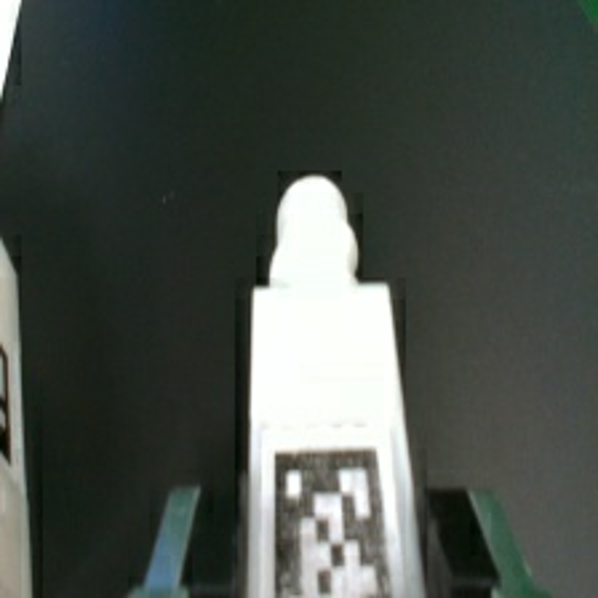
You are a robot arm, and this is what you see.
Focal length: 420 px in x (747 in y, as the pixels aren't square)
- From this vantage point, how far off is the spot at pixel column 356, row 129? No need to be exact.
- 16 cm
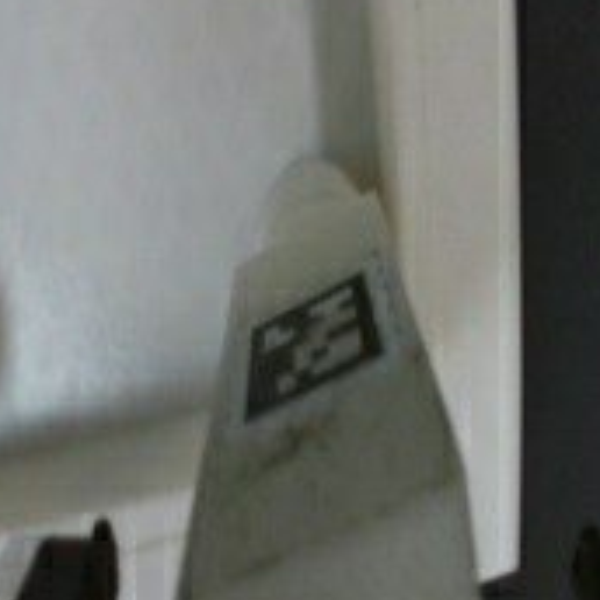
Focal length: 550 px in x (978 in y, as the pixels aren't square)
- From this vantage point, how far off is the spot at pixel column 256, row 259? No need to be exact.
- 12 cm
